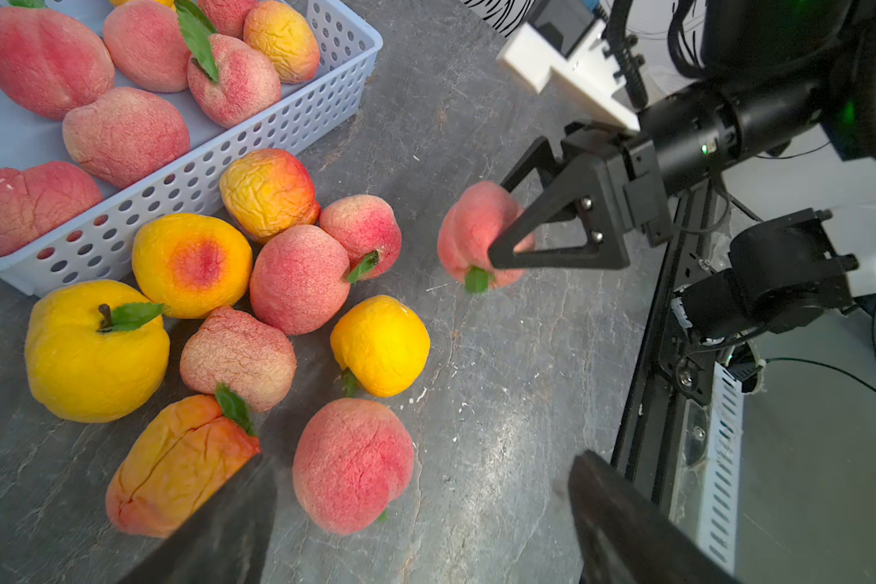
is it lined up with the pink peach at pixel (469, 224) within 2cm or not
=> No.
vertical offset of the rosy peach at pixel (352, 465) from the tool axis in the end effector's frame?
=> 9.7cm down.
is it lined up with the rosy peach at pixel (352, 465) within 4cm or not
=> No.
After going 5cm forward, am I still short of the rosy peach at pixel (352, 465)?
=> Yes.
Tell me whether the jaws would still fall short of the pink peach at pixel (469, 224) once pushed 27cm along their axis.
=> No.
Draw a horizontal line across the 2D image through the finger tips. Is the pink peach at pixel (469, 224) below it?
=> No.
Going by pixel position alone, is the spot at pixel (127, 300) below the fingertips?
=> No.
